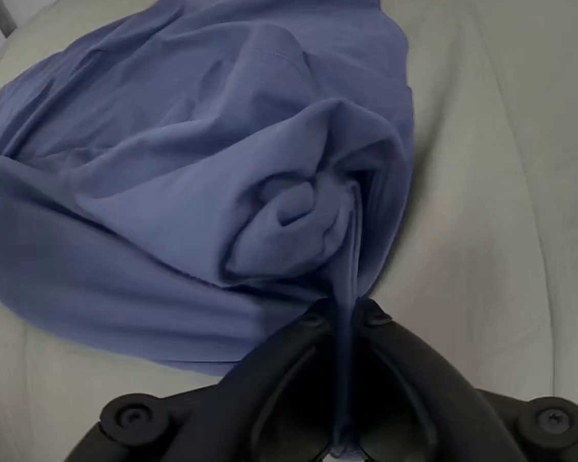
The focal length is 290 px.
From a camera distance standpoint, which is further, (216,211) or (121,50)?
(121,50)

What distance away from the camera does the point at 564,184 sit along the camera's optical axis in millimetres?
117

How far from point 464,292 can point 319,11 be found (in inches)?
8.94

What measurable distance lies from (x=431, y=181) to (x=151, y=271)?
0.147 meters

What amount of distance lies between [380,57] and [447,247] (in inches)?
5.34

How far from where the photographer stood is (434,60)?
163mm

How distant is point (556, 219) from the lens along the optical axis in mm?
113

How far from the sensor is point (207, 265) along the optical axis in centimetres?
10.9

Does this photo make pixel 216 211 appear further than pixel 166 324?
No

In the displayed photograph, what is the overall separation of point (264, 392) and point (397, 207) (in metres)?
0.101

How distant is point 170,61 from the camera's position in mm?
201

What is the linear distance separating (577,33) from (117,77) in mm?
463

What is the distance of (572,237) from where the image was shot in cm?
10.8

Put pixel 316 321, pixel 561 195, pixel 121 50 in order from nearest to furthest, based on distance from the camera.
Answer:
1. pixel 316 321
2. pixel 561 195
3. pixel 121 50

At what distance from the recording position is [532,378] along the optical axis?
96mm

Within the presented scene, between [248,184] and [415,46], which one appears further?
[415,46]

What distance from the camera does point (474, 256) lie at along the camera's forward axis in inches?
4.80

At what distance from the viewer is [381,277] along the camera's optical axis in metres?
0.130

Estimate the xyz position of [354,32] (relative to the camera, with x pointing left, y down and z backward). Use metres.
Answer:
(-0.043, -0.144, -0.174)

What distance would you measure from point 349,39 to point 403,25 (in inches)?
2.36

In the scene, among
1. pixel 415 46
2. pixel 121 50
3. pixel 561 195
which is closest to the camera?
pixel 561 195

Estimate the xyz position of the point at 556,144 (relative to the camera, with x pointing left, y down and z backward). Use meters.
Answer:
(-0.168, -0.049, -0.124)

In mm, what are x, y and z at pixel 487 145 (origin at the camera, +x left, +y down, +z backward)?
(-115, -47, -136)
